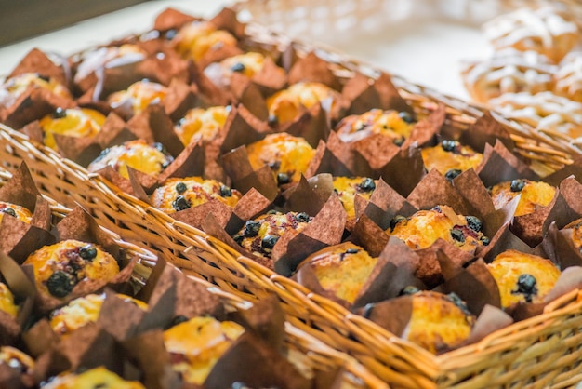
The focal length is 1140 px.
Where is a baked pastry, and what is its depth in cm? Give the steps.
Position in the image: (439, 229)
Endpoints: (390, 226), (488, 238)
Apparent span = sqrt((488 - 390)^2 + (238 - 226)^2) = 99 px
Actual span ≈ 6.5 cm
Depth = focal length * actual span / apparent span = 1140 * 6.5 / 99 = 74.8 cm
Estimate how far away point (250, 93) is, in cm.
94.7
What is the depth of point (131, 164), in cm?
84.1
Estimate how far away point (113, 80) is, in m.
0.979
